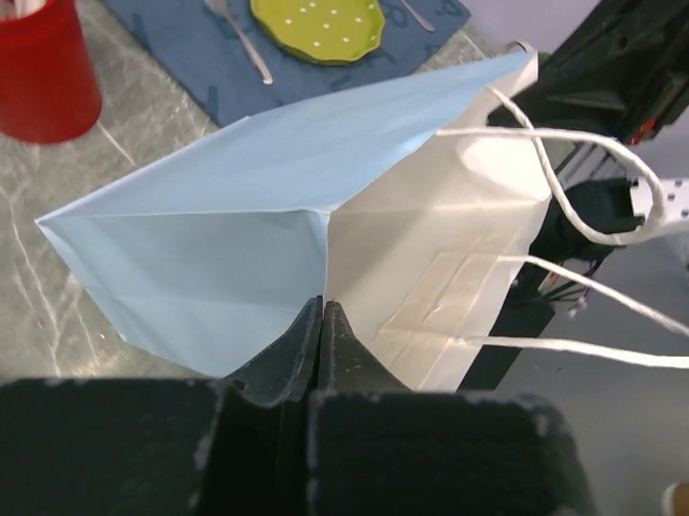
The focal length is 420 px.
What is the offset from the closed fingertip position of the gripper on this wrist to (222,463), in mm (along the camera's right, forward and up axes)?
(-5, -112, 0)

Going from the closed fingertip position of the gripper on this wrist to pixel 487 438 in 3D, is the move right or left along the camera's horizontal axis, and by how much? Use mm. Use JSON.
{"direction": "right", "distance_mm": 17}

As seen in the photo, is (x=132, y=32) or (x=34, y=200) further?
(x=132, y=32)

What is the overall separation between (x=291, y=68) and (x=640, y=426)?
2.224 ft

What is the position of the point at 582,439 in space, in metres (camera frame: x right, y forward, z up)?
(0.309, 0.536, -0.230)

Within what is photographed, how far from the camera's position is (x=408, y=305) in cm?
27.2

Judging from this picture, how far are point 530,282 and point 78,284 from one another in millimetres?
517

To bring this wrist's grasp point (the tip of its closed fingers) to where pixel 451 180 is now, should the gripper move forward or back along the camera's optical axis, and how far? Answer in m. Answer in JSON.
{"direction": "forward", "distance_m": 0.143}

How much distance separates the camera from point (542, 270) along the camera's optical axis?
1.832 feet

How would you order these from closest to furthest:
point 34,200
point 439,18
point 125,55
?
point 34,200
point 125,55
point 439,18

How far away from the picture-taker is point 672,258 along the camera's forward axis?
71.9cm

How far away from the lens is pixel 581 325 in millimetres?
594

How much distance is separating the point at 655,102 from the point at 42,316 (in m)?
0.48

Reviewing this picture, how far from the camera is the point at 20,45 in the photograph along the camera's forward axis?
305mm

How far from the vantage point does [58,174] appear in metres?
0.41

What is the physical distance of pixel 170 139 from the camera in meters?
0.46

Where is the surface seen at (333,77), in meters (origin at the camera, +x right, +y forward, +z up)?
(-0.013, 0.563, 0.245)

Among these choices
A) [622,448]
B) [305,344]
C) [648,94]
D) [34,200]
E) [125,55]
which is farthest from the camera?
[622,448]

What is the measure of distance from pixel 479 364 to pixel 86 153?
1.624ft

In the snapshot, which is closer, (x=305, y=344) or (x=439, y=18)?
(x=305, y=344)

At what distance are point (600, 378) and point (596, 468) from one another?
0.12m

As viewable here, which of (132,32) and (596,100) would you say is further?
(132,32)

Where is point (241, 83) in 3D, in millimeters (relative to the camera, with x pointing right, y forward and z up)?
(-122, 504, 213)

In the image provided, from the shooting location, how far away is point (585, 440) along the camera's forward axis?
0.54 metres

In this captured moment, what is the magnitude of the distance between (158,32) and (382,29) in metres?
0.30

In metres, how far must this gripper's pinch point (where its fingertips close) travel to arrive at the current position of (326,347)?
0.05

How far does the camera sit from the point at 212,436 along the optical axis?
0.03m
